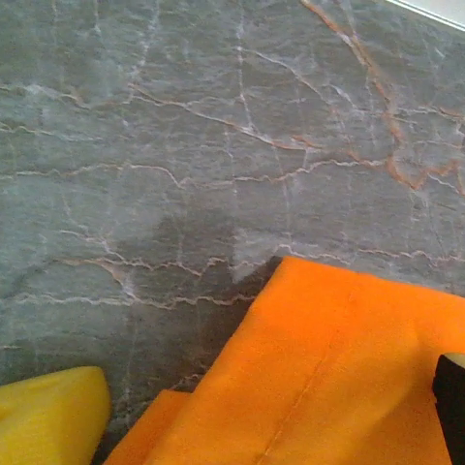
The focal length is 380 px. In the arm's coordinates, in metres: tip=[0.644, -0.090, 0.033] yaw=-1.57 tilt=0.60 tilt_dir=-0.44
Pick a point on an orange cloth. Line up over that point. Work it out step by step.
Orange cloth: at (320, 380)
Spot straight below the gripper: (267, 374)
Error right in the image: about 0.010 m
Error up in the image: about 0.001 m
Image right, in the arm's axes = (cos(yaw), sin(yaw)) = (cos(-1.57), sin(-1.57)) = (0.001, -1.000)
Image up, in the arm's axes = (-sin(yaw), cos(yaw)) = (1.000, 0.001)
Move = error right * image right + error up * image up = 0.010 * (0.001, -1.000) + 0.001 * (1.000, 0.001) = (0.001, -0.010) m
Target = tip + move = (0.644, -0.090) + (0.001, -0.010) = (0.645, -0.100) m
Distance to move = sqrt(0.001^2 + (-0.010)^2) = 0.010 m
Lined up before the move (within 0.02 m)? 0.010 < 0.02, so yes
